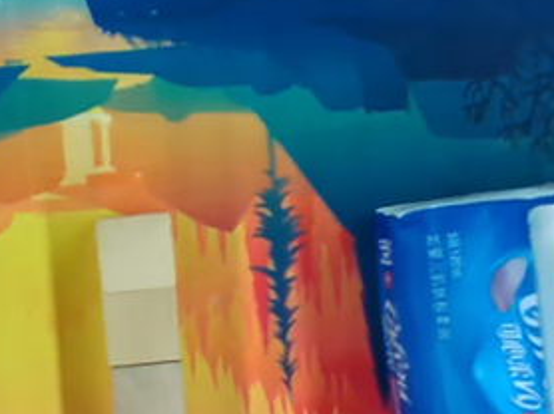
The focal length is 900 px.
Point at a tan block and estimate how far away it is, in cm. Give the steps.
Position in the image: (142, 311)
Endpoints: (139, 291), (145, 363)
Apparent size = sqrt((145 - 139)^2 + (363 - 291)^2) = 72 px
Real size ≈ 2.9 cm
Depth = focal length * real size / apparent size = 900 * 2.9 / 72 = 36.2 cm
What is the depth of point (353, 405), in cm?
39.4
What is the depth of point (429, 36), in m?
0.384
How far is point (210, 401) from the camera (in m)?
0.391
